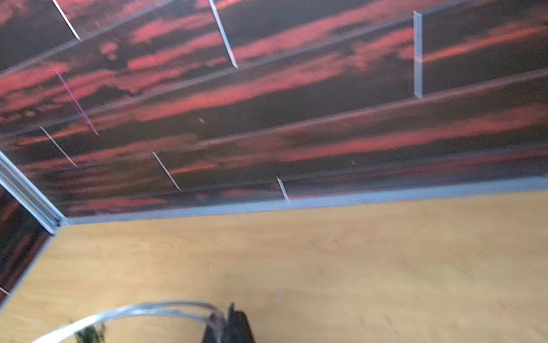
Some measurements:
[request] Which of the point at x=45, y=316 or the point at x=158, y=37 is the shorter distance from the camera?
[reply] The point at x=158, y=37.
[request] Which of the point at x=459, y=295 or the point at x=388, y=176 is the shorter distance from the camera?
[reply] The point at x=459, y=295.
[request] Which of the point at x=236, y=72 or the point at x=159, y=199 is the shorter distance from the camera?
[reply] The point at x=236, y=72.
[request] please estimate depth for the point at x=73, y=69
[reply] 45.2 centimeters.
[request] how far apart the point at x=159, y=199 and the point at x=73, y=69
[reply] 32.0 centimeters.
